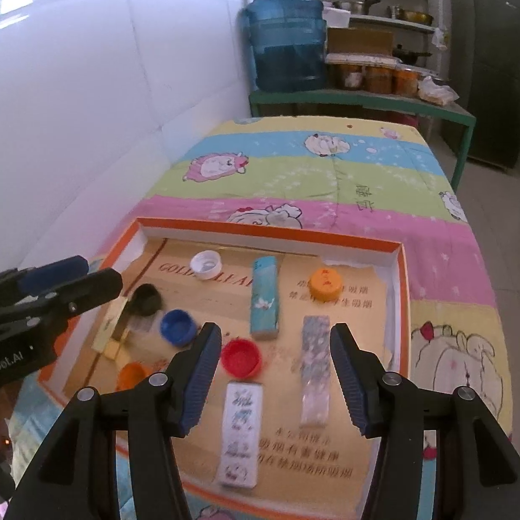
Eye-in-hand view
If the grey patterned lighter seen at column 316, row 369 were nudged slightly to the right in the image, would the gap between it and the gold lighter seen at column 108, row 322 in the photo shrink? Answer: no
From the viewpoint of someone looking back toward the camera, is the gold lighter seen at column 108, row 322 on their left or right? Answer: right
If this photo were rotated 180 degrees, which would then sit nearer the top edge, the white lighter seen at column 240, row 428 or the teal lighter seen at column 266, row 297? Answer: the white lighter
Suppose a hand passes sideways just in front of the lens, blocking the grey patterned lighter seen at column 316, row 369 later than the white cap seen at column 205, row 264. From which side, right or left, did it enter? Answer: left
